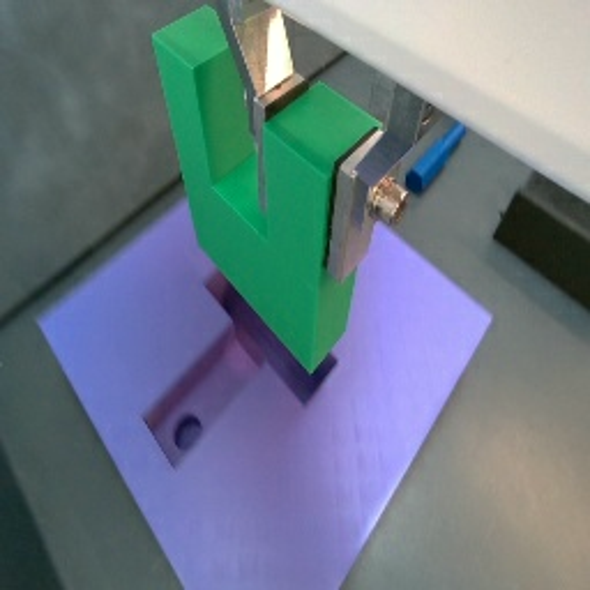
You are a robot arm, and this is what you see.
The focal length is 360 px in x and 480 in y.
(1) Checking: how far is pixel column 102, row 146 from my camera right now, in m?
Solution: 0.343 metres
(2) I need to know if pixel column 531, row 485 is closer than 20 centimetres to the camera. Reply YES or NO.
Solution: NO
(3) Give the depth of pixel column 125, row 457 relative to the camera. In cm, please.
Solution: 21.2 centimetres
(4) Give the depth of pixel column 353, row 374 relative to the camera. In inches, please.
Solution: 9.3 inches
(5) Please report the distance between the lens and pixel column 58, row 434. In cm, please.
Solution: 27.1 centimetres
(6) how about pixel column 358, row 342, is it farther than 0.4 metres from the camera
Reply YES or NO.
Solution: NO
